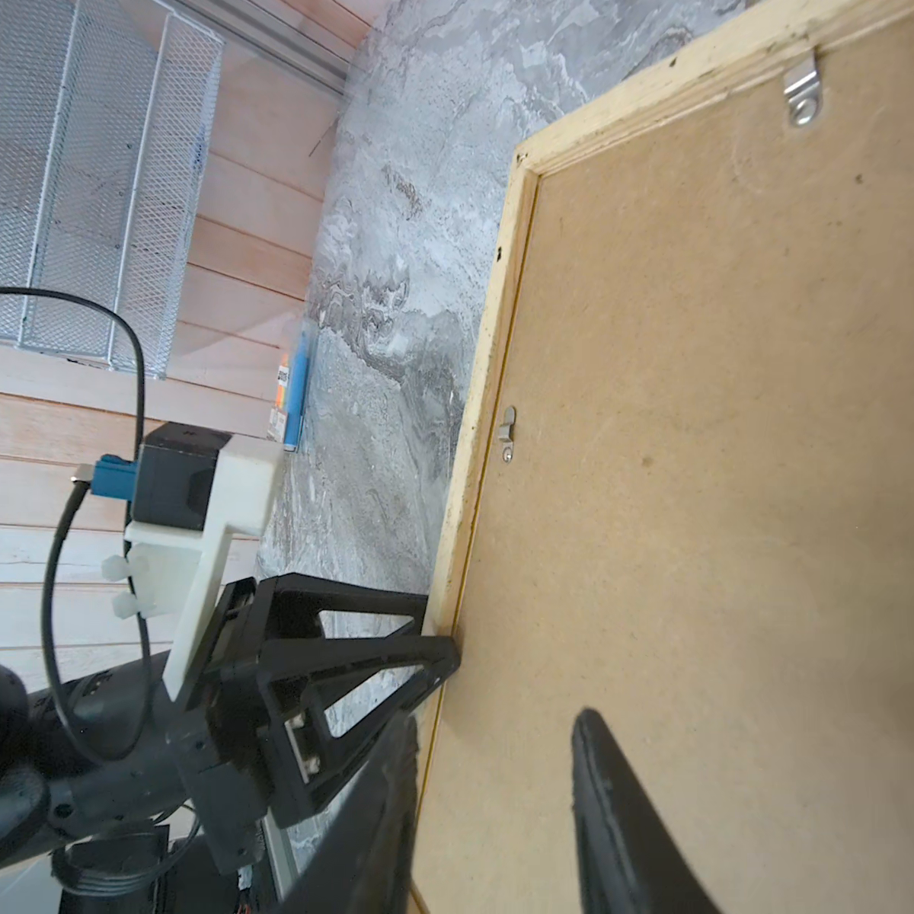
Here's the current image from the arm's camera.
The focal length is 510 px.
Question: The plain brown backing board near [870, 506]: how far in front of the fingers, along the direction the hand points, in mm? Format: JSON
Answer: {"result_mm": 34}

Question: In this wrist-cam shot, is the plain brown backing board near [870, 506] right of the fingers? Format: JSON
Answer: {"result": true}

